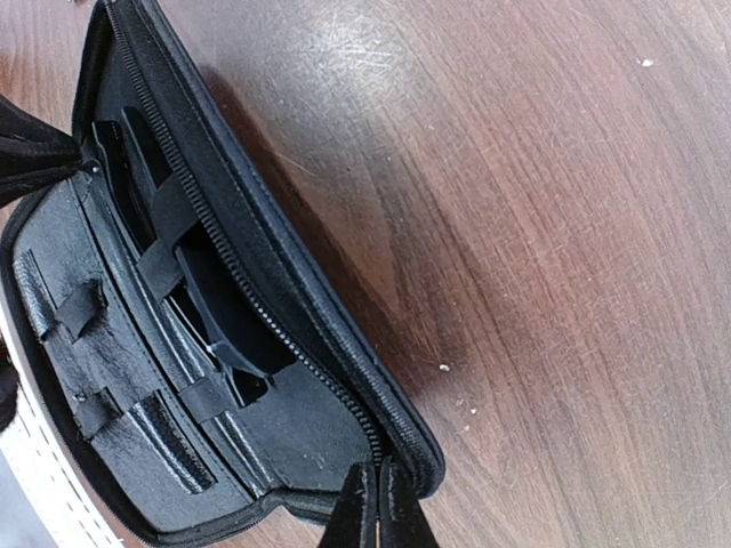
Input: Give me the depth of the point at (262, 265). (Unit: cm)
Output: 9.7
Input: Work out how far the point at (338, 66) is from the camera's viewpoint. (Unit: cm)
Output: 14.1
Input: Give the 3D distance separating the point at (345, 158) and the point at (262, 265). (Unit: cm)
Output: 6.5
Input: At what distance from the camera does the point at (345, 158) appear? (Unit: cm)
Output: 14.3
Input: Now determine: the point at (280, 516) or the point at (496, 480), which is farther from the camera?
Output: point at (280, 516)
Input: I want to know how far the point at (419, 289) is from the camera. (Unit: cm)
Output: 14.2
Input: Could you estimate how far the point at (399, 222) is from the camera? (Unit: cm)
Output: 14.1
